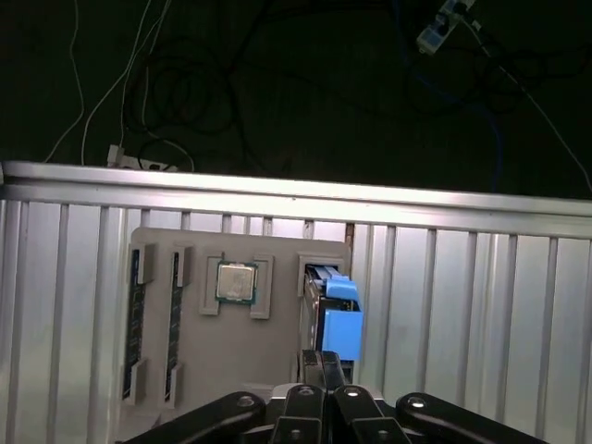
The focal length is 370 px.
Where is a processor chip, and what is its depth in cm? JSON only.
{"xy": [235, 287], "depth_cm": 33.5}
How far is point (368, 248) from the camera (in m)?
0.355
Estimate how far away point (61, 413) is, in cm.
35.5
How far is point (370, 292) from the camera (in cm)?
35.5
